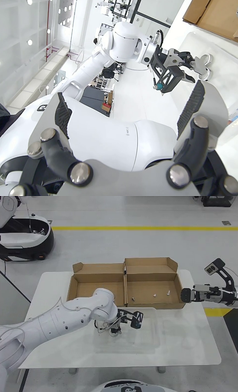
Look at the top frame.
Between the spot at <17, 34> and the spot at <40, 23>, which is at greater depth?
the spot at <40, 23>
Is the separation between the spot at <15, 76> and the camera under 300 centimetres? Answer yes or no.
no
When you look at this photo, can you tell me which of the two, the spot at <196, 74> or the spot at <71, 35>, is positioned farther away from the camera that took it?
the spot at <71, 35>
The spot at <178, 30> is how far from the camera, in cm? Spell it out.
sixty-five centimetres
